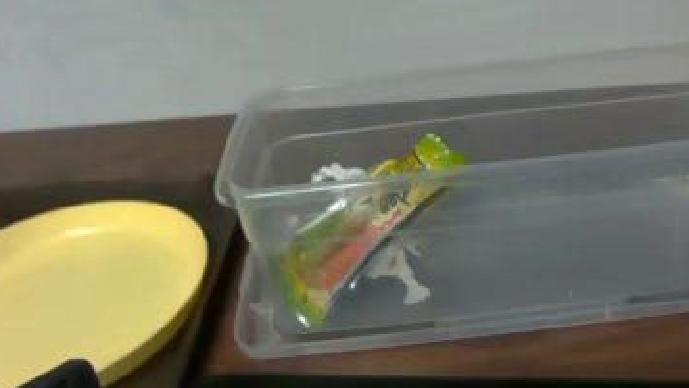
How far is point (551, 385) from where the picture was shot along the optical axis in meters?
0.248

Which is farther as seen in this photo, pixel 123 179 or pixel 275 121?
pixel 123 179

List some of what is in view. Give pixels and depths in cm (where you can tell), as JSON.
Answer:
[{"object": "snack wrapper", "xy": [361, 233], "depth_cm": 33.5}, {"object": "clear tub", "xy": [655, 208]}]

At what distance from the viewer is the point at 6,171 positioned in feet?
1.926

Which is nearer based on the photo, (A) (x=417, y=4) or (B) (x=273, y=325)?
(B) (x=273, y=325)

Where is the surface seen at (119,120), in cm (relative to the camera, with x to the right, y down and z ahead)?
(-22.6, -7.5, 65.1)

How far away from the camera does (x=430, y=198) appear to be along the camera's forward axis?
0.324 meters

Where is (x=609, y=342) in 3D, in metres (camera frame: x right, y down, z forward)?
(0.138, 0.077, 0.313)

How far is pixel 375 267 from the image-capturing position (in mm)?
354

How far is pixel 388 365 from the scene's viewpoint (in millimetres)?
321

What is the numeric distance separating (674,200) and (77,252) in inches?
16.11

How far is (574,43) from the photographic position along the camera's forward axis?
0.564m

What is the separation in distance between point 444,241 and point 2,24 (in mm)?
486

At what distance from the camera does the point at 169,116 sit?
0.643m

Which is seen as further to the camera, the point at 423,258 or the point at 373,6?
the point at 373,6

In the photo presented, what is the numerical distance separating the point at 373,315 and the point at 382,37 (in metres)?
0.316

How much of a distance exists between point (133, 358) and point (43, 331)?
0.270ft

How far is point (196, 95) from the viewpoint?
24.73 inches
